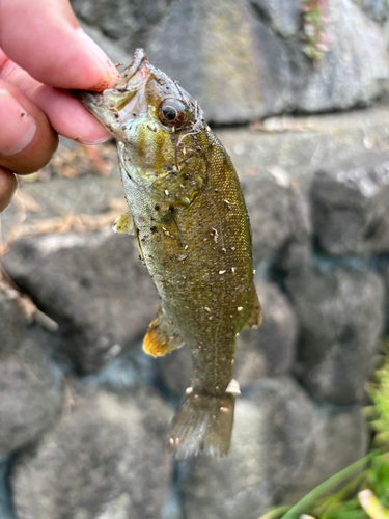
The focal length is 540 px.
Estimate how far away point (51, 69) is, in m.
0.49
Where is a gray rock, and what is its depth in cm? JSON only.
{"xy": [267, 339], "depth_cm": 87.0}
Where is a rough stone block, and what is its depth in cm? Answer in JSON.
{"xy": [336, 331], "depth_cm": 94.5}
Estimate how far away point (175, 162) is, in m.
0.55
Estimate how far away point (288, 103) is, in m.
0.90
